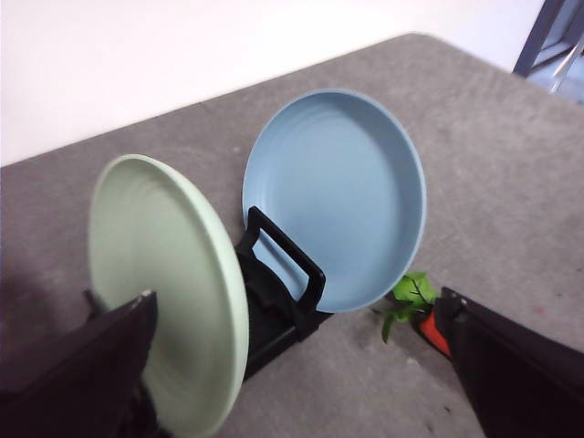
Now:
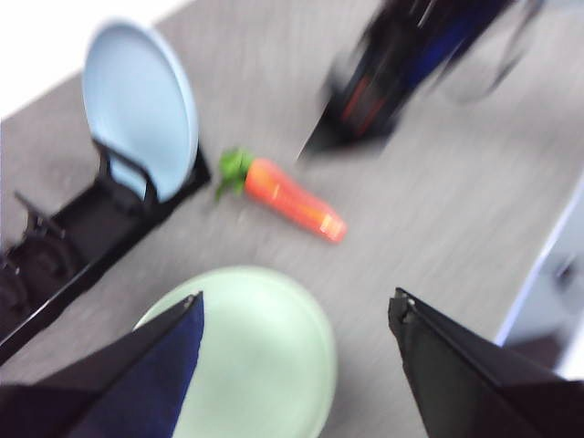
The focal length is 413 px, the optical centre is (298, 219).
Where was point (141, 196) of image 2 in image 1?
[296, 295]
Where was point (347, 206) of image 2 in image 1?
hidden
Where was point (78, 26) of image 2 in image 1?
[231, 56]
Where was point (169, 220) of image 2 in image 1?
[315, 336]
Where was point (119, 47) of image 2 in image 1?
[329, 118]
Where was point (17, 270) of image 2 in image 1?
hidden
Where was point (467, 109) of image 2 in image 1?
out of view
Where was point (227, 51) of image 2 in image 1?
hidden
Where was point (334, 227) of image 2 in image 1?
hidden
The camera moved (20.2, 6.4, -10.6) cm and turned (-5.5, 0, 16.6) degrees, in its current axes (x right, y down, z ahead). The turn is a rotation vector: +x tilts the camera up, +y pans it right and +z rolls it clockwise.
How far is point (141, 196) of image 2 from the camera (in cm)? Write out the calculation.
Same point in image 1: (296, 295)
Lens distortion: small
Without the rotation = (296, 295) rotated by (5.5, 0, -16.6) degrees = (312, 253)
Shift in x = 312 - 141 = 171 px
Pixels from centre = 312 - 298 = 14 px
Depth = (focal length · move right - pixels from centre · move ahead) / shift = (413 · 20.2 - 14 · (-10.6)) / 171 = (8342.6 - (-148.4)) / 171 = 8491 / 171 = 49.7 cm
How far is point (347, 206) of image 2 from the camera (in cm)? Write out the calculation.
Same point in image 1: hidden, so can't triangulate
Depth by eye ≈ 49.3 cm
